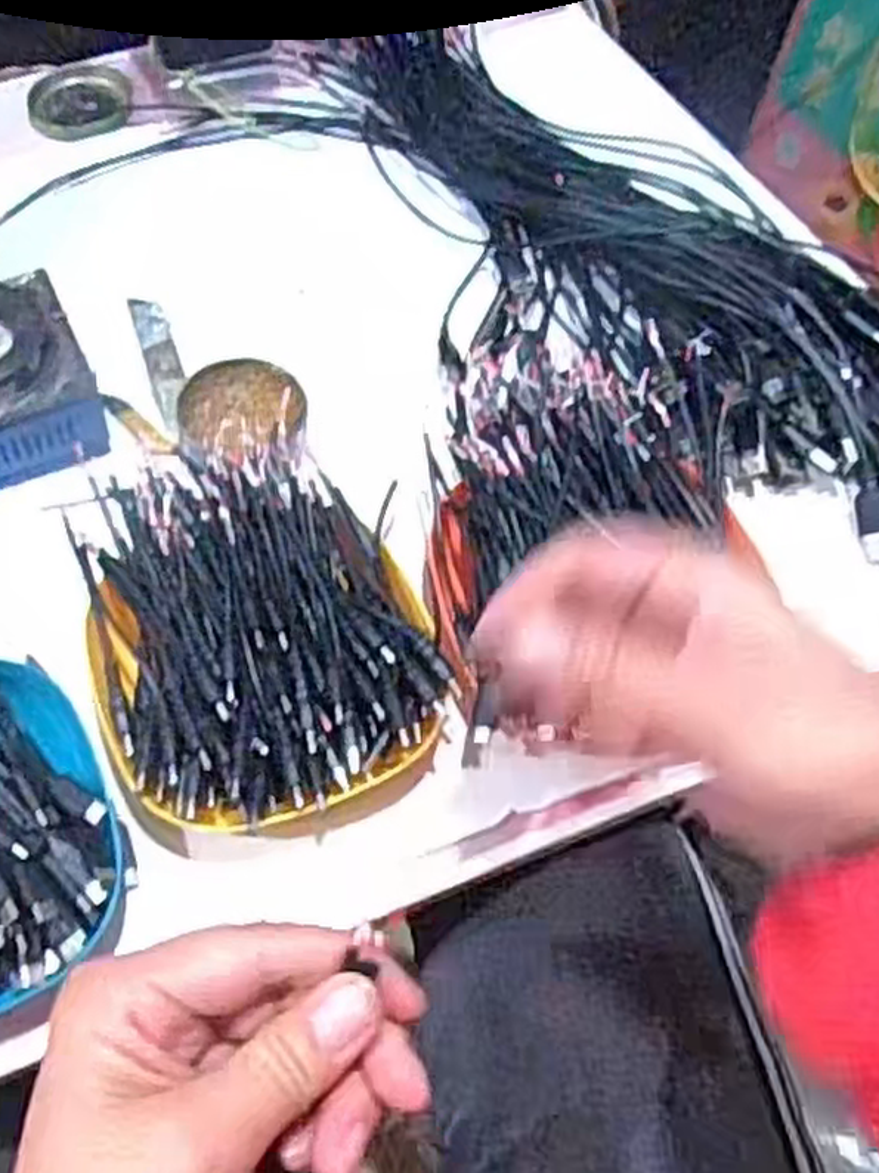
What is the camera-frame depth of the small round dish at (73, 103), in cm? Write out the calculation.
Opposite edges: (26, 103), (133, 103)
True size across the line of sight ≈ 6.9 cm
Apparent size = 133 - 26 = 107 px
Focal length ≈ 1050 px
Depth = focal length · true size / apparent size = 1050 · 6.9 / 107 = 67.7 cm
